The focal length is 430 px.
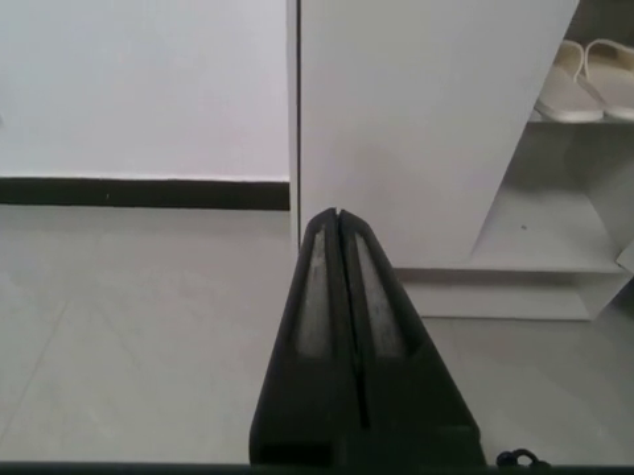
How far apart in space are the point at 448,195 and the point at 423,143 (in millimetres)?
82

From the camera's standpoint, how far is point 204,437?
1.815 ft

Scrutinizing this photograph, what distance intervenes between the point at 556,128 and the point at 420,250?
36.1cm

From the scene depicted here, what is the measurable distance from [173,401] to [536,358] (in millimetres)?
536

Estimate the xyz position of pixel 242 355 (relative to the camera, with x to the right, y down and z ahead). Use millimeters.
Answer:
(-112, 175, 632)

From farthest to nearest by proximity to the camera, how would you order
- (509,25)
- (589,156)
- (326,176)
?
1. (589,156)
2. (326,176)
3. (509,25)

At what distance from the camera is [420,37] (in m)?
0.372

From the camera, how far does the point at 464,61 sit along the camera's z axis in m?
0.388

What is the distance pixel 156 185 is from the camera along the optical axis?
2.557ft

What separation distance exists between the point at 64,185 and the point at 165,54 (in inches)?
13.10

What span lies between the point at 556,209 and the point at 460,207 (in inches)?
9.63

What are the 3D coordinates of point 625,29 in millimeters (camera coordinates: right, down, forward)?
(417, -282, 593)

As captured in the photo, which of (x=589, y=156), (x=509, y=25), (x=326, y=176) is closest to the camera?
(x=509, y=25)

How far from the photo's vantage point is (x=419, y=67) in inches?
15.40

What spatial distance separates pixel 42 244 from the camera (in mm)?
750

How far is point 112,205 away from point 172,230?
134 millimetres

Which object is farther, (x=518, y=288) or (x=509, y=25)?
(x=518, y=288)

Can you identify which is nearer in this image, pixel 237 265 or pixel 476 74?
pixel 476 74

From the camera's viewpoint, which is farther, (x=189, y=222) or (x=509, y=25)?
(x=189, y=222)

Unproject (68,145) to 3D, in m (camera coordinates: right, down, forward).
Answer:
(-0.434, -0.160, 0.730)

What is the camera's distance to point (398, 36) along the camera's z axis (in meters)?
0.371

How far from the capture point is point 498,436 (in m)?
0.576

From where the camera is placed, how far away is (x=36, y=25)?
59.7 centimetres
